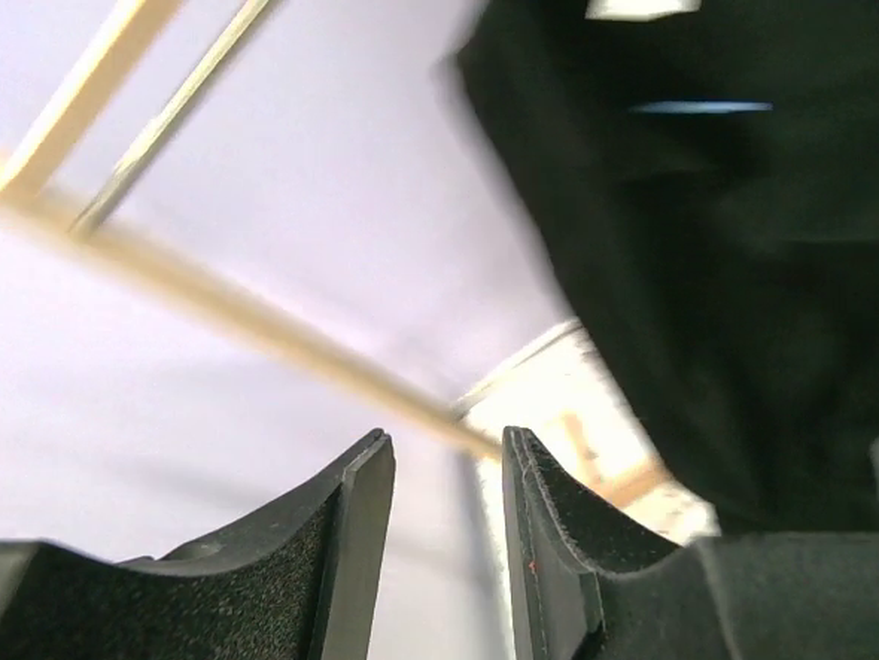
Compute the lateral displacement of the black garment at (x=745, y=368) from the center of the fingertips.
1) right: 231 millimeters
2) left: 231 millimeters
1
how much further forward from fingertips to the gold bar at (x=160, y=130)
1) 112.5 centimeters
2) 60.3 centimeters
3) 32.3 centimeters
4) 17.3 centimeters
4
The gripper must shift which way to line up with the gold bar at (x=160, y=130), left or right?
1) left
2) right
1
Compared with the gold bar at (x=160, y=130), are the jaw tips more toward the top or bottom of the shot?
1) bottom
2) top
1
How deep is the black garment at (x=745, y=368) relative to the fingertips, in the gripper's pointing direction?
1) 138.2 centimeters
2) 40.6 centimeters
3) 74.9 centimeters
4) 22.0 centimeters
4
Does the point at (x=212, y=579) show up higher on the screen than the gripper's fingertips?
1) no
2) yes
1
